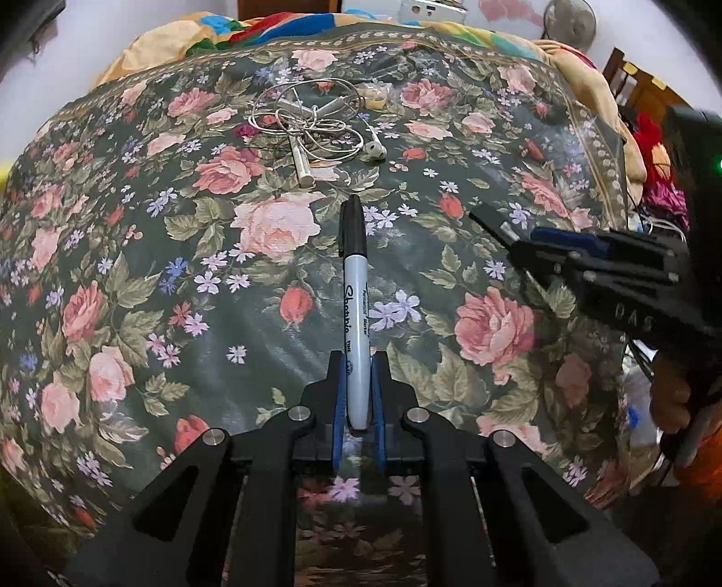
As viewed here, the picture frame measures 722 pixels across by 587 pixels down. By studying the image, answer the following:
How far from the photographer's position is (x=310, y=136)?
0.192 meters

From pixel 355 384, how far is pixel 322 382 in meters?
0.017

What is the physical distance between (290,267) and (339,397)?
0.077m

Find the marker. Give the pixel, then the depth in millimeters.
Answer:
(354, 311), 123 millimeters

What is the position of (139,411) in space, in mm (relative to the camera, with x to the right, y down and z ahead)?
(-110, 59, 97)

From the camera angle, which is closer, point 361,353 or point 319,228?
point 361,353

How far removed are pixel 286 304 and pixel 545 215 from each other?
0.205 meters

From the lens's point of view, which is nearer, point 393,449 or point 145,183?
point 393,449

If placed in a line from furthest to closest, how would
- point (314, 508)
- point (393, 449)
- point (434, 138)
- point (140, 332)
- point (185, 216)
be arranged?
point (434, 138) → point (185, 216) → point (140, 332) → point (314, 508) → point (393, 449)

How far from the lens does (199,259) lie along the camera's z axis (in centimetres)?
13.9

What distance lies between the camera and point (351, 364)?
113mm

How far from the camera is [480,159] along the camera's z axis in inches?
8.13

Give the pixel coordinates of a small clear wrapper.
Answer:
(377,92)

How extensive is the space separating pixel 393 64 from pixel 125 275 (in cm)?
32.8

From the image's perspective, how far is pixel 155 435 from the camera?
9.3 centimetres

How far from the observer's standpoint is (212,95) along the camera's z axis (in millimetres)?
224

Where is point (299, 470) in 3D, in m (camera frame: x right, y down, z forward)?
(-0.017, 0.049, 0.065)

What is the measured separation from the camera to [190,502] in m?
0.041

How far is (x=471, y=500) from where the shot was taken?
45mm

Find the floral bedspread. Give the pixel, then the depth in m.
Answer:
(133, 279), 0.129 m
